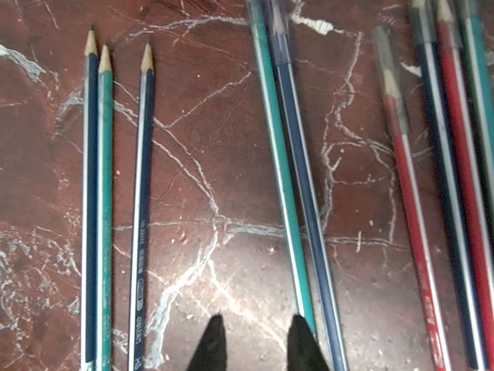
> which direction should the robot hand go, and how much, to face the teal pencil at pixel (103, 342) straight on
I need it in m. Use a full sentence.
Depth aside, aligning with the teal pencil at pixel (103, 342) needs a move of 0.079 m to the left and 0.077 m down.
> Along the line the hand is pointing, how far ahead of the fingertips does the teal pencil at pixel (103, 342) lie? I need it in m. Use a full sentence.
In the gripper's forward direction, the gap from the tips to the teal pencil at pixel (103, 342) measures 0.050 m.
